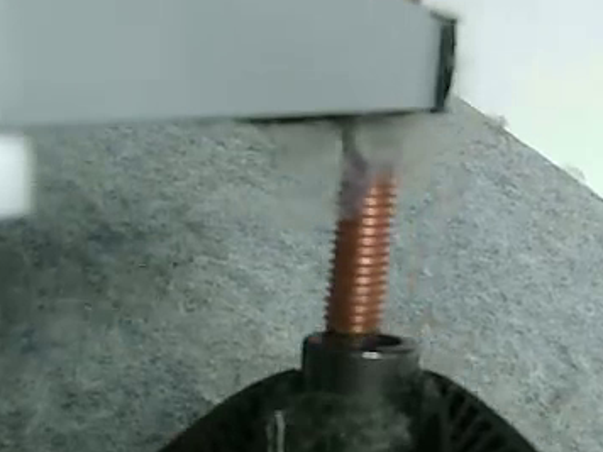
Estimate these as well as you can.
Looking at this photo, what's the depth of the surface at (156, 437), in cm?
roughly 23.8cm

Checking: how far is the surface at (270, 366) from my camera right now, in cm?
roughly 27.3cm

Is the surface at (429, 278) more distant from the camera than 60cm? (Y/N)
N

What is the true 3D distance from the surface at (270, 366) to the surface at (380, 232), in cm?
roughly 15.9cm

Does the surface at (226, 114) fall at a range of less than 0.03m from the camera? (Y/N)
N

